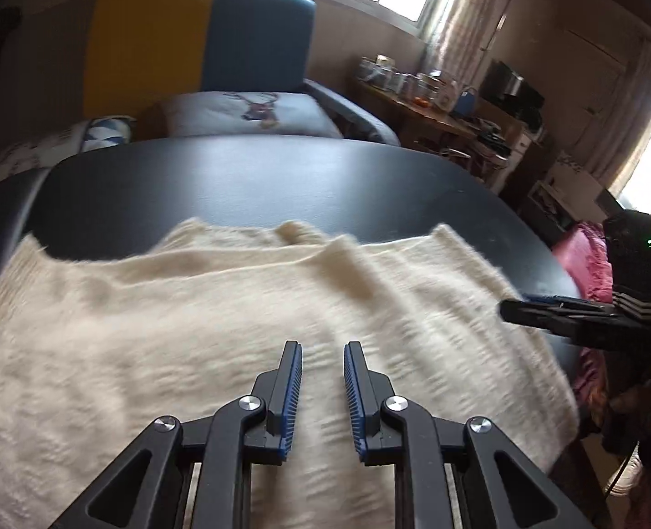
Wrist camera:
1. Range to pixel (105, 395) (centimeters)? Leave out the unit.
9.5
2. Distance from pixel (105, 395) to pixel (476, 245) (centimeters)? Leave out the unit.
44.3
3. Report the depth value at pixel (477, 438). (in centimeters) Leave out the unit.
5.8
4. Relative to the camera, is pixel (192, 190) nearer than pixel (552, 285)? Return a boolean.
true
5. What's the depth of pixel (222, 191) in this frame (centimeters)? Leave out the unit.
27.7
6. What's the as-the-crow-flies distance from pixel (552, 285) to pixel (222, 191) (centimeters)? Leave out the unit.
55.5
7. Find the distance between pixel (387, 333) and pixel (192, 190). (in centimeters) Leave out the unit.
23.8
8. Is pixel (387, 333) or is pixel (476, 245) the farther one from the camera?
pixel (476, 245)
